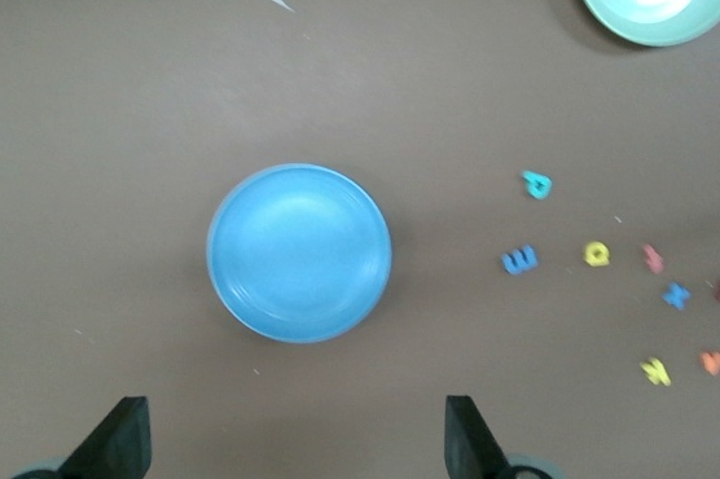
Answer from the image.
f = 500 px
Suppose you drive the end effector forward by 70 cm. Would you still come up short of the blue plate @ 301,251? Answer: No.
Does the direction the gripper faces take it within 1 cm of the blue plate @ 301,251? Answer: No.
